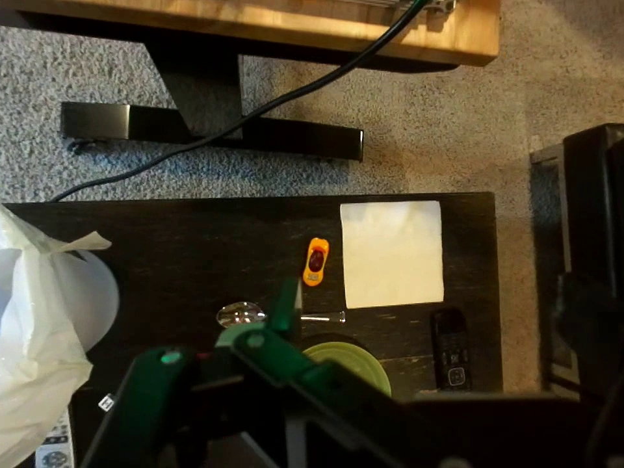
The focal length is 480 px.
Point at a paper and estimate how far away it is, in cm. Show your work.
Location: (393, 268)
Edges: (390, 202), (395, 304)
Apparent span = sqrt((395 - 390)^2 + (304 - 202)^2) = 102 px
Real span: about 16.4 cm
Depth = focal length * real span / apparent span = 480 * 16.4 / 102 = 77.2 cm
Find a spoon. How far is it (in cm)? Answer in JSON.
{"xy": [240, 312], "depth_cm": 71.4}
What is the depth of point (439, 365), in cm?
77.7
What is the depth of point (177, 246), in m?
0.707
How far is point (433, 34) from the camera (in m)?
0.463
